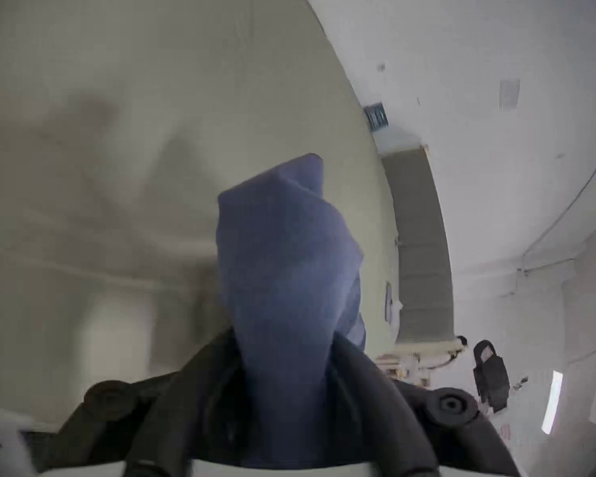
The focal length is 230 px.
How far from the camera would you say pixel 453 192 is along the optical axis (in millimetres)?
1759

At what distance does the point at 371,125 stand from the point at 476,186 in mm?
1247

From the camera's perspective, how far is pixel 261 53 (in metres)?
0.230

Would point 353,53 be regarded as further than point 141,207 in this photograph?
Yes

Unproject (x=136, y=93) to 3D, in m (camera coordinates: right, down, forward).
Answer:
(-0.102, -0.090, 0.098)

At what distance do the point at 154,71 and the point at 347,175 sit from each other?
0.456 metres

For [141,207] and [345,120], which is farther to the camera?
[345,120]

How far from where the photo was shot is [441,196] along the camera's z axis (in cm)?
184.5

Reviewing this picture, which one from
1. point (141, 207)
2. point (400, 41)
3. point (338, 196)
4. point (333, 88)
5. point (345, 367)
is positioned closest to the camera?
point (345, 367)

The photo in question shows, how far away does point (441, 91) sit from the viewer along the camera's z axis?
2.982ft

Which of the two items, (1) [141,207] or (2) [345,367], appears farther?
(1) [141,207]

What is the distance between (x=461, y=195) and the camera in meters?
1.786

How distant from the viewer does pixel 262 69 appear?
23.0 centimetres

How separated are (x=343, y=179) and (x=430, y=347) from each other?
92.6cm

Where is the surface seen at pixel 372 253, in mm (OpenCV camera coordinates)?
(223, 49, 663)

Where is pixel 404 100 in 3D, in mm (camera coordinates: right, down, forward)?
(611, -755, 1024)

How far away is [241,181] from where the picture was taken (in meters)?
0.189

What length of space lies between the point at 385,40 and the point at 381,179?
2.265 ft

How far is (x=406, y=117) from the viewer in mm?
1137

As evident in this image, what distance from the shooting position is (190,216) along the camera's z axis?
0.463ft

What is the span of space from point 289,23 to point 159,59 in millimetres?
414

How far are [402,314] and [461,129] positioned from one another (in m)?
1.204

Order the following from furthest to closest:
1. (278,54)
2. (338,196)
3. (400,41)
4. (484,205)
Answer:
(484,205), (400,41), (338,196), (278,54)
